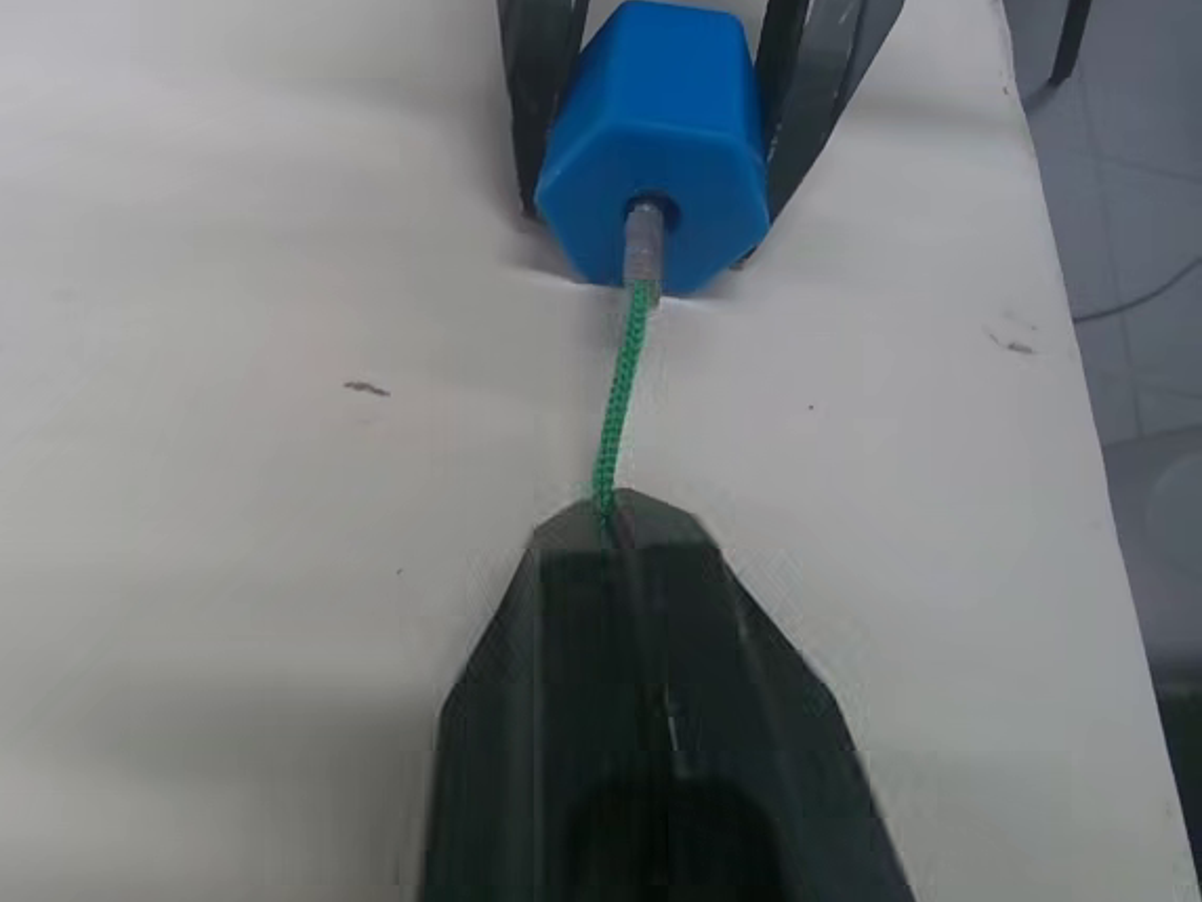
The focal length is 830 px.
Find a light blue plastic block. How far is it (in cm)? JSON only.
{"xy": [662, 120], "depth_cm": 10.2}
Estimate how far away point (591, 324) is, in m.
0.121
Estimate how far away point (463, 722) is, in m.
0.071
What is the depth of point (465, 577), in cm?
10.0
